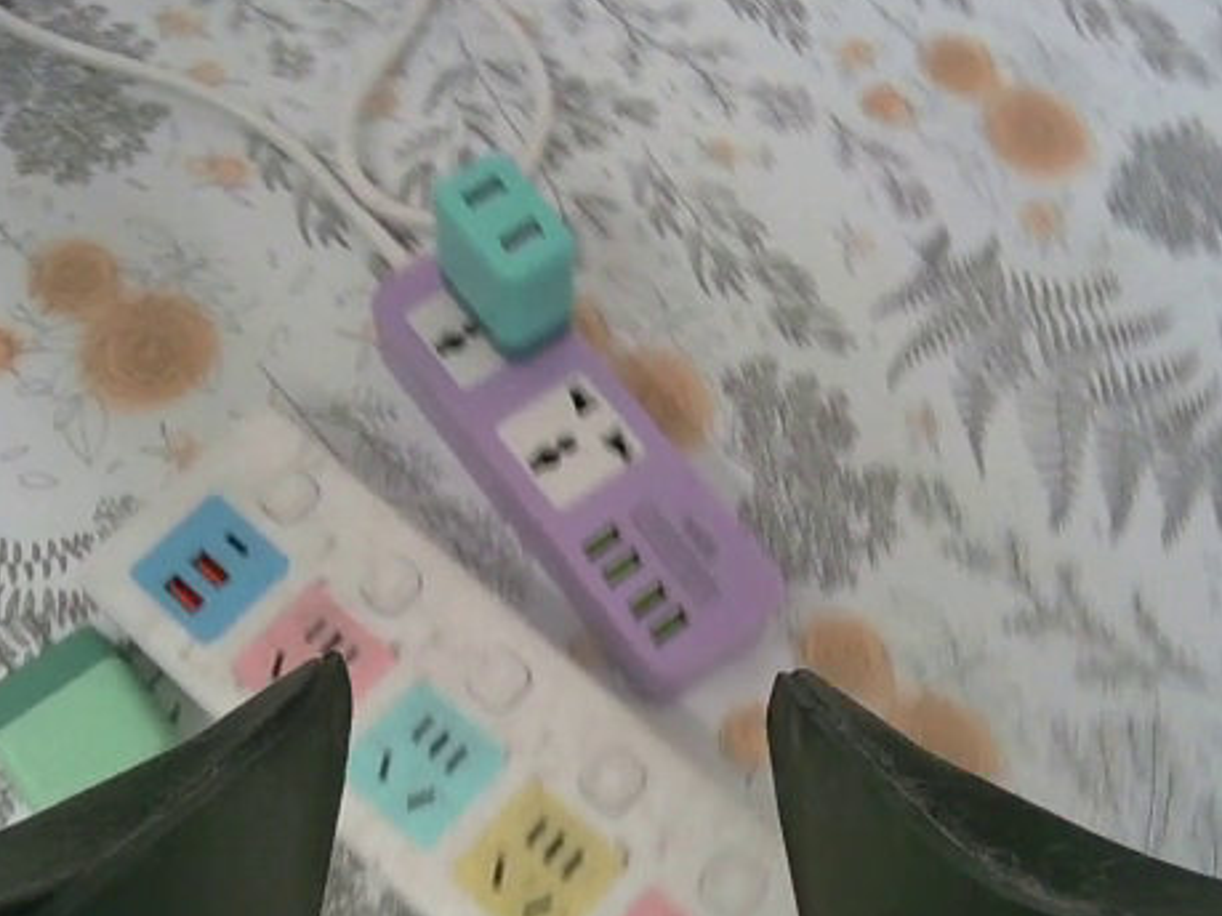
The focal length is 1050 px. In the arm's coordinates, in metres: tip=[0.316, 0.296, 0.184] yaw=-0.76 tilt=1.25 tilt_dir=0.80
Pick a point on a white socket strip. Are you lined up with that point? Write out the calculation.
White socket strip: pixel (560, 733)
Going straight down, the gripper lands at: (543, 823)
Offset right in the picture ~ 0.004 m
Offset up in the picture ~ 0.025 m
Picture right, in the arm's axes = (cos(yaw), sin(yaw)) = (cos(-0.76), sin(-0.76)) = (0.725, -0.689)
Picture up, in the arm's axes = (-sin(yaw), cos(yaw)) = (0.689, 0.725)
Move = offset right * picture right + offset up * picture up = 0.004 * (0.725, -0.689) + 0.025 * (0.689, 0.725) = (0.020, 0.015) m
Target = tip + move = (0.316, 0.296) + (0.020, 0.015) = (0.336, 0.311) m
Distance to move = sqrt(0.020**2 + 0.015**2) = 0.025 m
Lined up (within 0.02 m)? 0.025 >= 0.02, so no
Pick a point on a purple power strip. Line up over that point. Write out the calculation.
Purple power strip: pixel (650, 557)
Going straight down, the gripper lands at: (543, 823)
Offset right in the picture ~ 0.030 m
Offset up in the picture ~ 0.076 m
Picture right, in the arm's axes = (cos(yaw), sin(yaw)) = (cos(-0.76), sin(-0.76)) = (0.725, -0.689)
Picture up, in the arm's axes = (-sin(yaw), cos(yaw)) = (0.689, 0.725)
Move = offset right * picture right + offset up * picture up = 0.030 * (0.725, -0.689) + 0.076 * (0.689, 0.725) = (0.074, 0.034) m
Target = tip + move = (0.316, 0.296) + (0.074, 0.034) = (0.390, 0.330) m
Distance to move = sqrt(0.074**2 + 0.034**2) = 0.081 m
Already lined up (within 0.02 m)? 0.081 >= 0.02, so no
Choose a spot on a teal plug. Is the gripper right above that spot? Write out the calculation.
Teal plug: pixel (501, 240)
Going straight down, the gripper lands at: (543, 823)
Offset right in the picture ~ -0.015 m
Offset up in the picture ~ 0.149 m
Picture right, in the arm's axes = (cos(yaw), sin(yaw)) = (cos(-0.76), sin(-0.76)) = (0.725, -0.689)
Picture up, in the arm's axes = (-sin(yaw), cos(yaw)) = (0.689, 0.725)
Move = offset right * picture right + offset up * picture up = -0.015 * (0.725, -0.689) + 0.149 * (0.689, 0.725) = (0.092, 0.118) m
Target = tip + move = (0.316, 0.296) + (0.092, 0.118) = (0.408, 0.414) m
Distance to move = sqrt(0.092**2 + 0.118**2) = 0.150 m
Lined up (within 0.02 m)? 0.150 >= 0.02, so no
